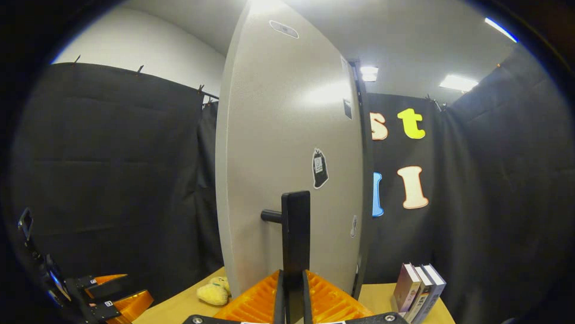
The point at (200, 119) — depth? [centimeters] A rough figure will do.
62 centimeters.
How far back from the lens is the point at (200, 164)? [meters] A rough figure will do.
0.60 meters.
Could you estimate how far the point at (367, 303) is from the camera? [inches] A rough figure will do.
11 inches.
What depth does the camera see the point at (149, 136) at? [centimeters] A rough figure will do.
46 centimeters.
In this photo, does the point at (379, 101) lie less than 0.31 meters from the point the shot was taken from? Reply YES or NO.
NO.
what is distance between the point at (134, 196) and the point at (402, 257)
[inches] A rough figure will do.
33 inches.
